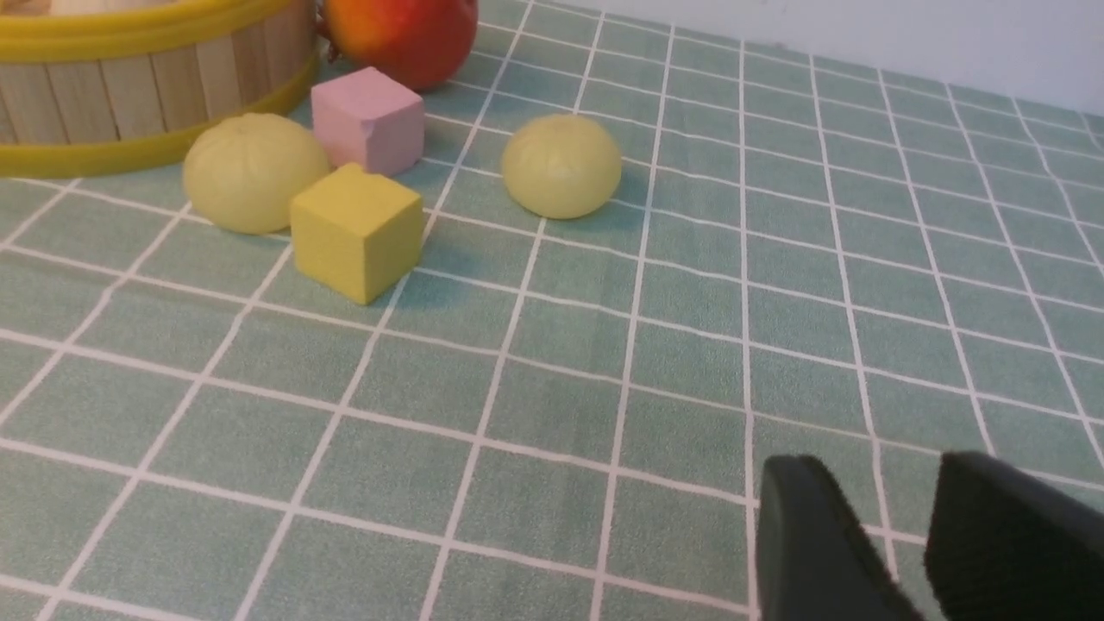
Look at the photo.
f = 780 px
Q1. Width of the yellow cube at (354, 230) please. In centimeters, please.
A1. I'd put it at 5.5 centimeters.

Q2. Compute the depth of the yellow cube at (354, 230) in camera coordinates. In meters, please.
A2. I'd estimate 0.286 meters.

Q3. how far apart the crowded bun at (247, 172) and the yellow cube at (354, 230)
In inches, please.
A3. I get 2.4 inches.

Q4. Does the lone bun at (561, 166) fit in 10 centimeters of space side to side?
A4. yes

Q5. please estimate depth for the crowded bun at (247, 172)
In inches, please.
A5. About 12.2 inches.

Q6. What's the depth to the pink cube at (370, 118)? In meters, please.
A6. Looks like 0.342 meters.

